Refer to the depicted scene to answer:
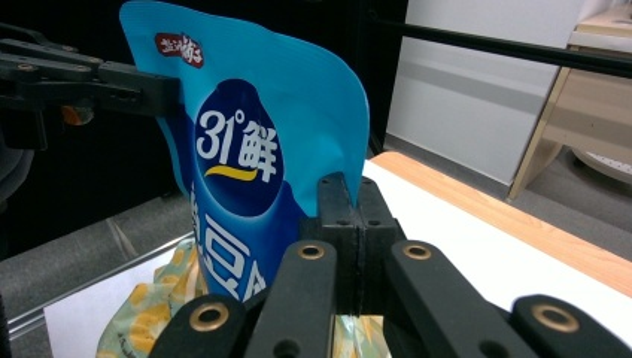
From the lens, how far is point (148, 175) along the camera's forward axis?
1268 mm

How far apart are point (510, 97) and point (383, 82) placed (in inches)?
20.47

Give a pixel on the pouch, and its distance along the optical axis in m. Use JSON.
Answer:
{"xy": [246, 149], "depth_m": 0.161}

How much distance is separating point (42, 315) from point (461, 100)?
1.77 m

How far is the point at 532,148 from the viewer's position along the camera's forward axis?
1325mm

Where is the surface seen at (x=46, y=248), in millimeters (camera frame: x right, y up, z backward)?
(-1051, -273, -1259)

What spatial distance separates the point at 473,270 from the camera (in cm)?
38.9

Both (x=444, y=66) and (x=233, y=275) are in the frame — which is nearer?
(x=233, y=275)

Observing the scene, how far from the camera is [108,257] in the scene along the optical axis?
4.003 ft

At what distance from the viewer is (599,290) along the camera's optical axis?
0.37 m

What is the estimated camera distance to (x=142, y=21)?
16.9 cm

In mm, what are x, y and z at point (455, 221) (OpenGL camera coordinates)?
(200, -61, -462)

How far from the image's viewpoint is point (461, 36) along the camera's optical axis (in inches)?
41.73

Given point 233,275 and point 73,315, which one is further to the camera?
point 73,315

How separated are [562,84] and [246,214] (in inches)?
55.67

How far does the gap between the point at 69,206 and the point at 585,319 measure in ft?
4.65

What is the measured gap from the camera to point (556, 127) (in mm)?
1244

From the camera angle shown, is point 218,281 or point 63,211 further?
point 63,211

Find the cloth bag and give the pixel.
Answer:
(149, 316)
